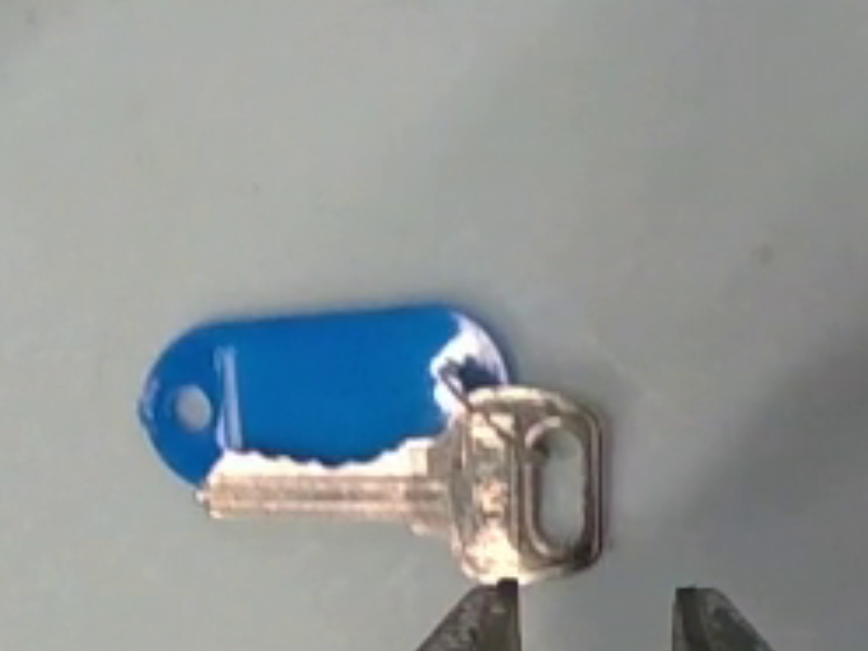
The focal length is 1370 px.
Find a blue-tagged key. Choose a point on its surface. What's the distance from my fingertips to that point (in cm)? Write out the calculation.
Where the fingertips would meet: at (592, 618), depth ≈ 14.9 cm
Blue-tagged key: at (351, 411), depth ≈ 17.7 cm
Ahead = object depth - fingertip depth = 17.7 - 14.9 = 2.8 cm
Right of the fingertips ≈ -3.1 cm
Down from the fingertips ≈ -2.4 cm
Distance = sqrt(ahead^2 + right^2 + down^2) = sqrt(2.8^2 + (-3.1)^2 + (-2.4)^2) = 4.8 cm
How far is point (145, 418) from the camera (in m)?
0.18
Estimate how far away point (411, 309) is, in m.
0.18
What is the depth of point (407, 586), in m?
0.18
